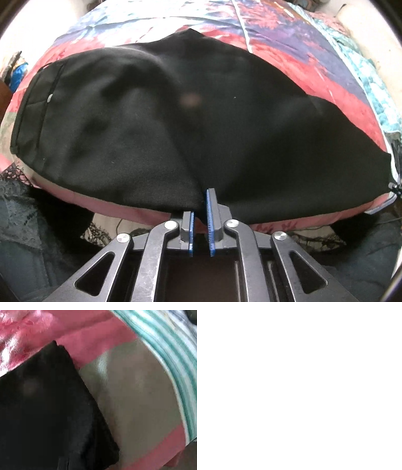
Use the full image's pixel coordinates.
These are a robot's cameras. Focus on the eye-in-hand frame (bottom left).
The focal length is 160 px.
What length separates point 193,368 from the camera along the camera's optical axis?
0.567 ft

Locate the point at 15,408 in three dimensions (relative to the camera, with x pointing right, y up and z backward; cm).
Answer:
(-7.6, -1.5, -13.5)

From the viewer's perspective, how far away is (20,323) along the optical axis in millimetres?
218

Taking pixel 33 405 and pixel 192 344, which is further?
pixel 192 344

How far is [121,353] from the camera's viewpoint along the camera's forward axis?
17.3 cm

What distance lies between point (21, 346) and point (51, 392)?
10.0 cm

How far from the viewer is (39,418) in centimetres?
13.1

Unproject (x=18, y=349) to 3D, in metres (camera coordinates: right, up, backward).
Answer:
(-0.103, 0.058, -0.190)

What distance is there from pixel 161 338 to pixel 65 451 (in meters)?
0.171

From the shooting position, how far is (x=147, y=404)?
0.154 metres

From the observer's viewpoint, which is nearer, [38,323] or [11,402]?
[11,402]

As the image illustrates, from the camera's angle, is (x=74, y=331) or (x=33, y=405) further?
(x=74, y=331)

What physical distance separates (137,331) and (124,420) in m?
0.115

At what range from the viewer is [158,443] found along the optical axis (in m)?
0.147

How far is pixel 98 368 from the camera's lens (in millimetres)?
165

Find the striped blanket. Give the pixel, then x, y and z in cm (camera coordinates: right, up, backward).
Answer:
(190, 346), at (12.1, 6.2, -18.3)

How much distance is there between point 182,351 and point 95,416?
0.141m

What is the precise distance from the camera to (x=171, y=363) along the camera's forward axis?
0.560ft
